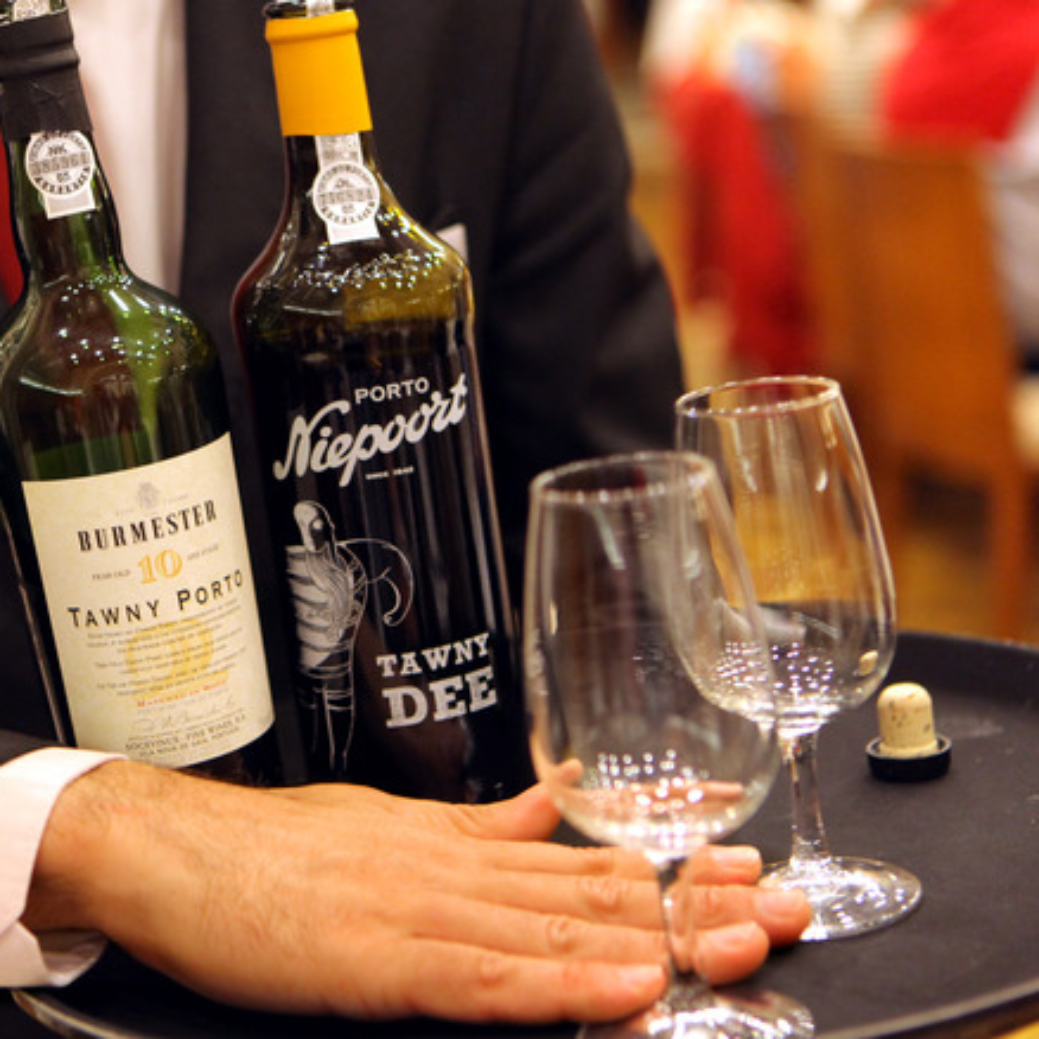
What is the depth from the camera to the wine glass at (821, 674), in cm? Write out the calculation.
Opposite edges: (754, 380), (871, 933)
Real size across the view ~ 22.3 cm
Size in the image = sqrt((871 - 754)**2 + (933 - 380)**2) = 565 px
Focal length ~ 1870 px
Depth = focal length * real size / size in the image = 1870 * 22.3 / 565 = 73.8 cm
